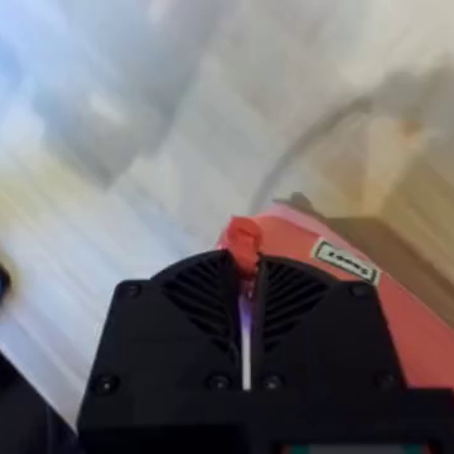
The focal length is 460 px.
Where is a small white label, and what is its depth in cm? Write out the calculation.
Position in the image: (338, 257)
Edge pixels: (314, 245), (378, 277)
Size in the image = sqrt((378 - 314)^2 + (277 - 245)^2) = 72 px
Physical size: about 3.6 cm
Depth = focal length * physical size / size in the image = 460 * 3.6 / 72 = 23.0 cm
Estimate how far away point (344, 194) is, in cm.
27.6
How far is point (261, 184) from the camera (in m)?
0.292
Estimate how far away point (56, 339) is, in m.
0.386
